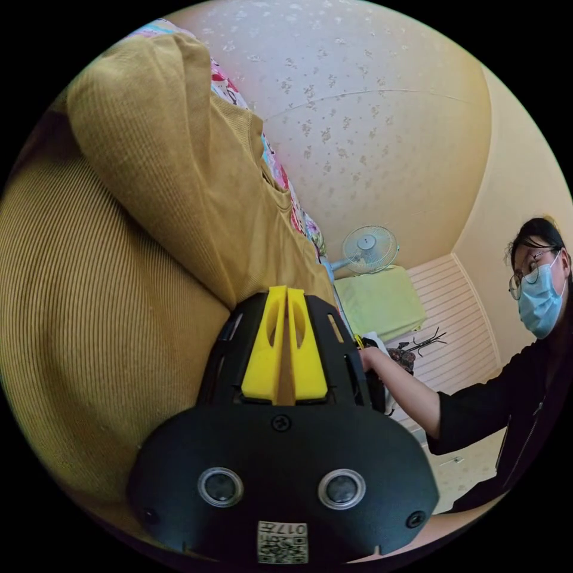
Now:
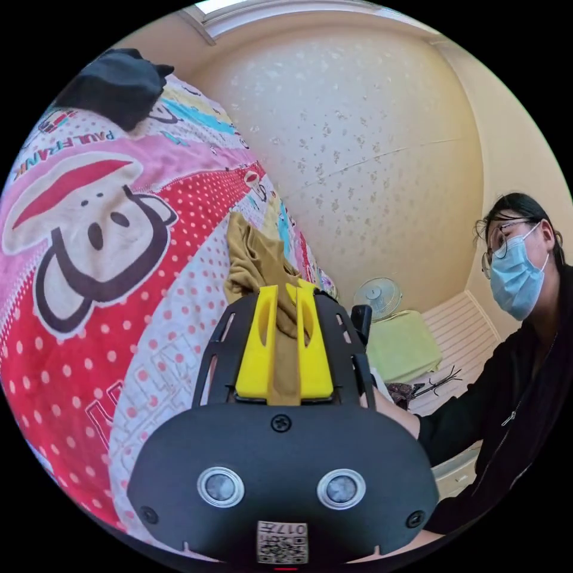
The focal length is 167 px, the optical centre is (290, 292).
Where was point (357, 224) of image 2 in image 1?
[351, 160]
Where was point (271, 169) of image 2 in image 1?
[246, 88]
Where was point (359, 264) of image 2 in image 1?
[348, 209]
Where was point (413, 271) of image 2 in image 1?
[405, 224]
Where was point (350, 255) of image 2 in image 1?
[339, 196]
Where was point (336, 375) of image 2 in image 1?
on the gripper
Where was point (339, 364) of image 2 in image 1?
on the gripper
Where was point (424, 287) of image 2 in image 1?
[413, 243]
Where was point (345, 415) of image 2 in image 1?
on the gripper
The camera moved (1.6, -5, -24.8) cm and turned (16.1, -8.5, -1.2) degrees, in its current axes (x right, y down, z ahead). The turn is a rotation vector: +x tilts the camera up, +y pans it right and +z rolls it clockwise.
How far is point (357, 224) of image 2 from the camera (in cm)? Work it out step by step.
Same point in image 1: (351, 160)
Lens distortion: too large to triangulate
Depth by eye ≈ 133.6 cm
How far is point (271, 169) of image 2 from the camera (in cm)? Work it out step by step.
Same point in image 1: (246, 88)
Lens distortion: too large to triangulate
Depth by eye ≈ 103.1 cm
